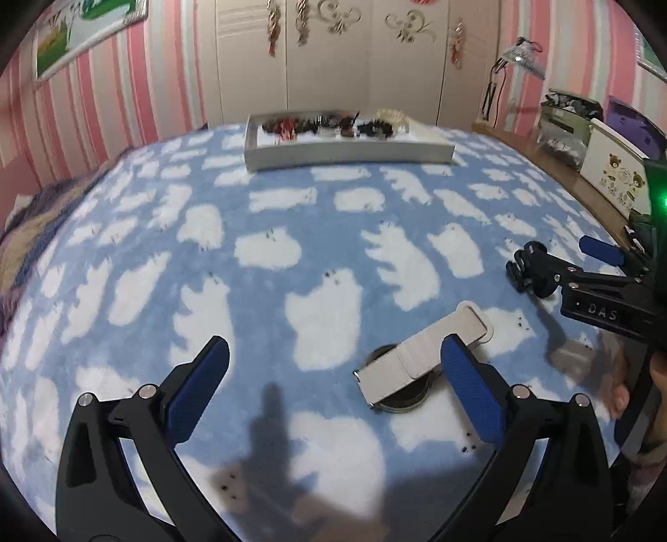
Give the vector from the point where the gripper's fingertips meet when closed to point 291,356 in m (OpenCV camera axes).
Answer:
(-0.025, 0.021, 0.019)

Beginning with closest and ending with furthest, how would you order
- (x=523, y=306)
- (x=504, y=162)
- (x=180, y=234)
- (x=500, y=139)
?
(x=523, y=306), (x=180, y=234), (x=504, y=162), (x=500, y=139)

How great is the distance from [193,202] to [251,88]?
1.018m

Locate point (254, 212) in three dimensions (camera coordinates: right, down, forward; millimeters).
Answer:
(-81, -56, 253)

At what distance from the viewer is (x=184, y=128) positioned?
4.682 feet

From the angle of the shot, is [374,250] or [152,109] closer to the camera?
[374,250]

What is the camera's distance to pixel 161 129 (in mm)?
1372

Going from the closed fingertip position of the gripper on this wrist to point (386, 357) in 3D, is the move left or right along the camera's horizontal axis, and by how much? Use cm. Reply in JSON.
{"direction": "right", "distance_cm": 2.9}

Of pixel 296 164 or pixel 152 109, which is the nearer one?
pixel 296 164

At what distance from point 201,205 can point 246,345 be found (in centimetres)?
18.8

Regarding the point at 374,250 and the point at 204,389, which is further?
the point at 374,250

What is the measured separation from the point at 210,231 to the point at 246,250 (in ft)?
0.172

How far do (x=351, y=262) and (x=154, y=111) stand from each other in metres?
1.995

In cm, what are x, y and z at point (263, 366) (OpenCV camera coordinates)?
(-4.2, 6.1, 14.3)

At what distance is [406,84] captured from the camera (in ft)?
3.355

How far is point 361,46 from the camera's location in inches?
34.25

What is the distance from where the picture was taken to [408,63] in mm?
939

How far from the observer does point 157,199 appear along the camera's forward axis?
27.2 cm

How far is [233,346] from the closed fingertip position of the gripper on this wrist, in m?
0.069

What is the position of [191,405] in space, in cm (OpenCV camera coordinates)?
(-4.9, 4.8, 7.0)

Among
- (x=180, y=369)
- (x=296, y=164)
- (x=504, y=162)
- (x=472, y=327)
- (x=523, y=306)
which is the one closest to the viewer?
(x=180, y=369)

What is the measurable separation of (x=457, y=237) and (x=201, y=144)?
46.6cm

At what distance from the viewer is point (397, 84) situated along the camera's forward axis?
1024mm

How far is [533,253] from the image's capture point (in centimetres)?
16.4

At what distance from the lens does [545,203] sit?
1.067 ft

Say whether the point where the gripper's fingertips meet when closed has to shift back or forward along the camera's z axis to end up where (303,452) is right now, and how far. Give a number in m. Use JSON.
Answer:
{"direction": "back", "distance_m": 0.022}

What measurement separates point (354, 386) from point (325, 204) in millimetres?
188
